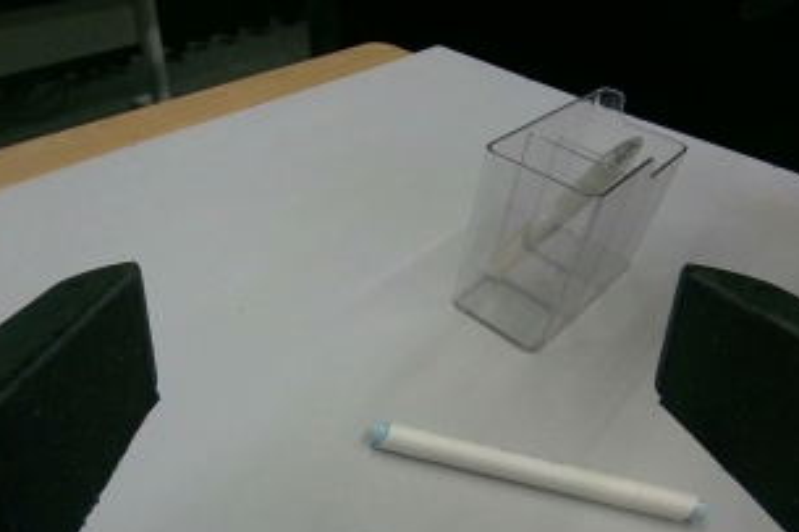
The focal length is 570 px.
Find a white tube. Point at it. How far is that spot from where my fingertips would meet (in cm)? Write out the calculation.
Where the fingertips would meet: pixel (415, 324), depth ~ 11.2 cm
White tube: pixel (611, 491), depth ~ 24.8 cm
Ahead = object depth - fingertip depth = 24.8 - 11.2 = 13.6 cm
Right of the fingertips ~ 9.9 cm
Down from the fingertips ~ 7.5 cm
Distance = sqrt(ahead**2 + right**2 + down**2) = sqrt(13.6**2 + 9.9**2 + 7.5**2) = 18.4 cm
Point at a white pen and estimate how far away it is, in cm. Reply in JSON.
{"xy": [609, 166], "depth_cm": 24.1}
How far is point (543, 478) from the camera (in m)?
0.252
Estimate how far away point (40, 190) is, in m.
0.408
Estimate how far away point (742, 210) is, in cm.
44.7
